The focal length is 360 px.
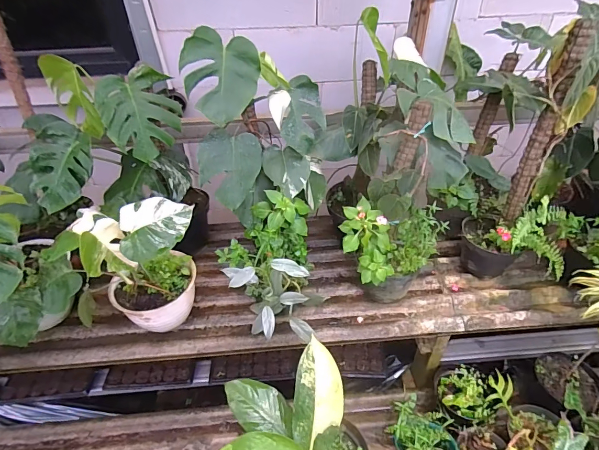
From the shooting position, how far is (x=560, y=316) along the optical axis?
967 millimetres

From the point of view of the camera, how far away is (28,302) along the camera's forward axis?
84.3 cm

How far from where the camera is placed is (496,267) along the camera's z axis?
42.56 inches

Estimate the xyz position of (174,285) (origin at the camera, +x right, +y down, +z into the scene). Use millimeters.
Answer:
(-332, 159, 955)

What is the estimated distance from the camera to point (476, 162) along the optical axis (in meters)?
1.037

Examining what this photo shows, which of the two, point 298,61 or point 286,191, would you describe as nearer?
point 286,191

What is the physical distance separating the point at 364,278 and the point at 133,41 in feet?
4.127

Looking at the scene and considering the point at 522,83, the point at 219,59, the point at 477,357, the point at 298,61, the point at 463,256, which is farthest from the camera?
the point at 298,61

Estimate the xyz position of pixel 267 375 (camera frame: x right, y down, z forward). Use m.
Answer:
(-0.104, 0.483, 1.161)

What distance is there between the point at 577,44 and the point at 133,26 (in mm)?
1396

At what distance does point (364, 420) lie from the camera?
3.583 ft

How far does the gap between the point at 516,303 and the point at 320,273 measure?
0.566 meters

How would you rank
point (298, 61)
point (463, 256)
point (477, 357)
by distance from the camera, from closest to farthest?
point (463, 256), point (477, 357), point (298, 61)

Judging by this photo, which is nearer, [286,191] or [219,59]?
[219,59]

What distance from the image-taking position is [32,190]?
0.951 metres

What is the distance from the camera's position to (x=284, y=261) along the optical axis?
840mm

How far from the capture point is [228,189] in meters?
0.878

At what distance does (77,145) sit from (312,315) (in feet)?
2.534

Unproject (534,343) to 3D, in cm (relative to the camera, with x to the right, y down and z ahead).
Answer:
(82.8, 41.7, 126.9)

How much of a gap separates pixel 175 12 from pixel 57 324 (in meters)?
1.140

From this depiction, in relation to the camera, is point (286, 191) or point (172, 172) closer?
point (286, 191)

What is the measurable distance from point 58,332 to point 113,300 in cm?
27.4

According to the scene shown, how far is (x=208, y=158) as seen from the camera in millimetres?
857
